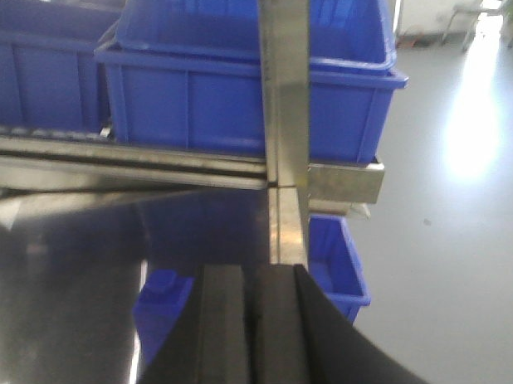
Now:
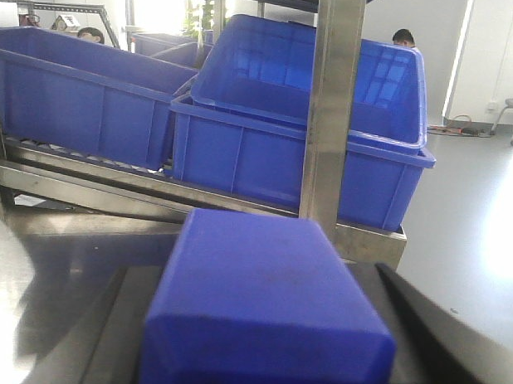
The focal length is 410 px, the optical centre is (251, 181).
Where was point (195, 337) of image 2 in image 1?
out of view
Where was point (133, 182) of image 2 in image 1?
[70, 153]
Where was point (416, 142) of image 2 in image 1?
[383, 61]
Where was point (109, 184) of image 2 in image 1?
[43, 158]
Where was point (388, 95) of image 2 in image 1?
[344, 13]
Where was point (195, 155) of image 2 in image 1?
[138, 111]
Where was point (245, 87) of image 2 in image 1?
[184, 22]
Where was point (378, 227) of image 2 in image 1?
[353, 160]
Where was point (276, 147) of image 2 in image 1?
[230, 88]
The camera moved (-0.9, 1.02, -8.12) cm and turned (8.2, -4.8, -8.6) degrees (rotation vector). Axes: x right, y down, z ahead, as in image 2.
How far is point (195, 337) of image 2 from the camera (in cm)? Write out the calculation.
In image 1: out of view, so can't triangulate
Estimated depth ≈ 7.0 cm
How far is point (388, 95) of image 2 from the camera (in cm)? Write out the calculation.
In image 1: (344, 13)
Lens distortion: small
With the camera's turn undone = (344, 13) rotated by (-8.2, 4.8, 8.6) degrees = (395, 92)
Parallax in x = 395 − 388 = 7 px, too small to triangulate
Estimated depth ≈ 95.5 cm
